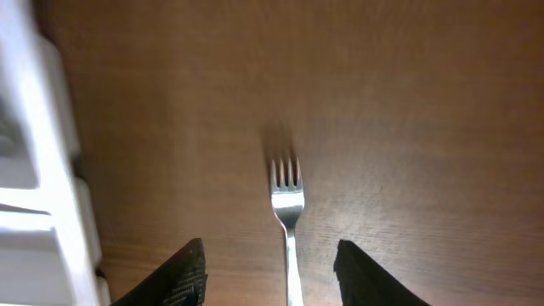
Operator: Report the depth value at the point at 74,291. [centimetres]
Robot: 19.5 cm
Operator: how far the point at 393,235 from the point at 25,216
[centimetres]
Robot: 31.3 cm
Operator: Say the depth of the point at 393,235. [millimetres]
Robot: 227 mm
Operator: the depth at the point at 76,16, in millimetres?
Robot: 176 mm
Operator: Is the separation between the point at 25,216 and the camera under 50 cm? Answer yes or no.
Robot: Yes
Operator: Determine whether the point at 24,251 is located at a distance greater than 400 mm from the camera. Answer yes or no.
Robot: No
